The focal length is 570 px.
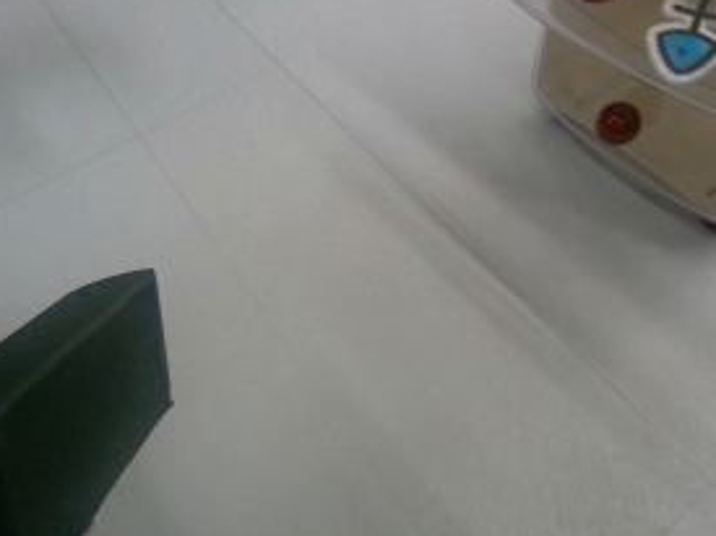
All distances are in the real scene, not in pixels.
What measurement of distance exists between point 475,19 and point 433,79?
60 millimetres

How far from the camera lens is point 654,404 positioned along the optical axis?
0.692 ft

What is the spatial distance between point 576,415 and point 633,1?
0.15 meters

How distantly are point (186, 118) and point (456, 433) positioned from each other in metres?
0.23

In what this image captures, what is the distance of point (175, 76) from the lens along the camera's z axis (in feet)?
1.12

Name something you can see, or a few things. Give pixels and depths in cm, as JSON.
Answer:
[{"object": "fish sticker", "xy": [688, 27], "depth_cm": 16.2}]

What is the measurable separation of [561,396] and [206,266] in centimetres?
16.6

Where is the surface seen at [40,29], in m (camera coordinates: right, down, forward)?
(-0.209, -0.158, 0.382)

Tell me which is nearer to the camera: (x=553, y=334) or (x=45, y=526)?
(x=45, y=526)

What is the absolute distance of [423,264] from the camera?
0.840ft

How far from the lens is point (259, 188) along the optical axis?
0.954 ft

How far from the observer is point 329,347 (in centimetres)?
24.0

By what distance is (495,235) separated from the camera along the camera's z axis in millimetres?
259

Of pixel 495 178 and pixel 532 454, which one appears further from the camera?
pixel 495 178

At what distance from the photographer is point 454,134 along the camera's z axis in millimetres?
296

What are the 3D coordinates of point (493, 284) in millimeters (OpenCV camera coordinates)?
(60, 7, 246)

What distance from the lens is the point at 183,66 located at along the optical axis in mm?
348

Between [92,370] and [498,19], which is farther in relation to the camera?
[498,19]
